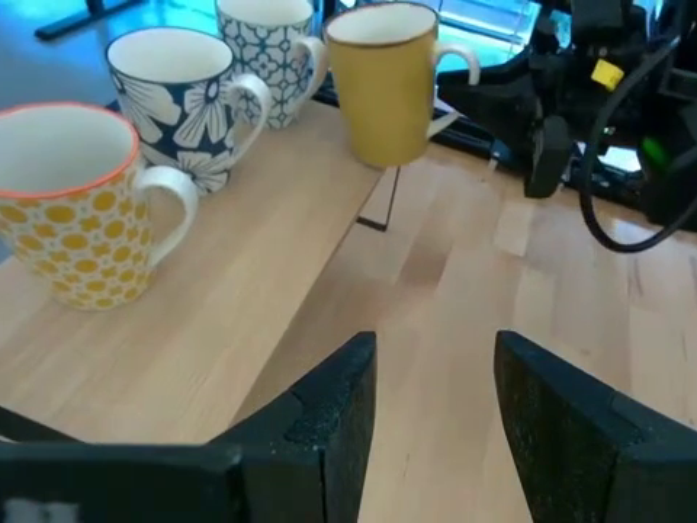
Prompt: How far apart are the jaw tips and the flower-patterned mug at (174, 79)? Use centimetres.
Response: 31.2 cm

